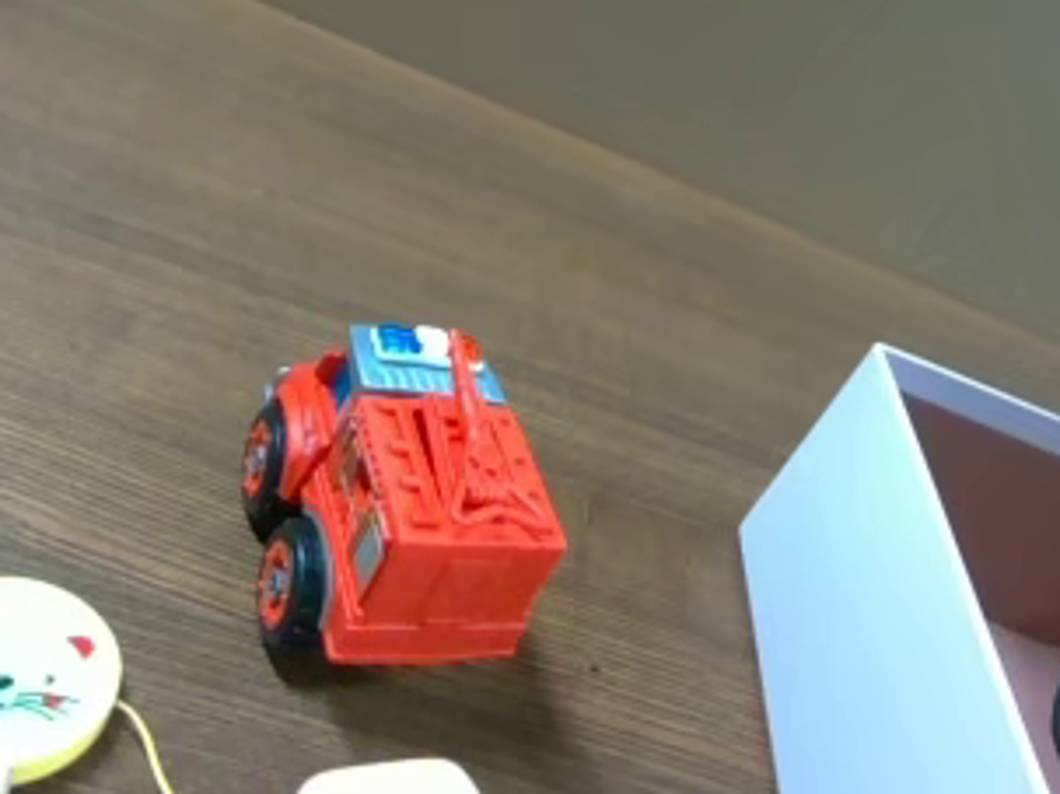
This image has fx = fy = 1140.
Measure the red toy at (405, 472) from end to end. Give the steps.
Real size ≈ 8.4 cm
Opposite edges: (405, 327), (405, 662)
Apparent size = 662 - 327 = 335 px
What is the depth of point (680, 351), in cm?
49.6
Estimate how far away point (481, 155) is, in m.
0.570
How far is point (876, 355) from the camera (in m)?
0.362
